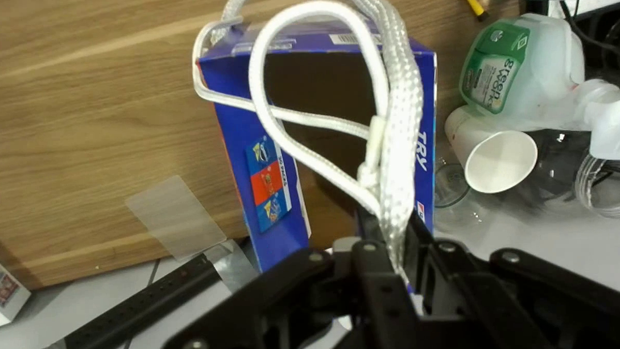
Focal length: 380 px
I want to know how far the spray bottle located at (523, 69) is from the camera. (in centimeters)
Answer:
39.3 cm
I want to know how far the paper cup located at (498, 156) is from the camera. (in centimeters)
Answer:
46.3 cm
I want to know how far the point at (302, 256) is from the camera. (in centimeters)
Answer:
11.9 cm
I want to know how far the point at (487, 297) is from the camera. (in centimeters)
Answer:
9.4 cm
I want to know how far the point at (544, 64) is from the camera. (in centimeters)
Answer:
38.2 cm
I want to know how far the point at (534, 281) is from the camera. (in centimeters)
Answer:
10.9 cm
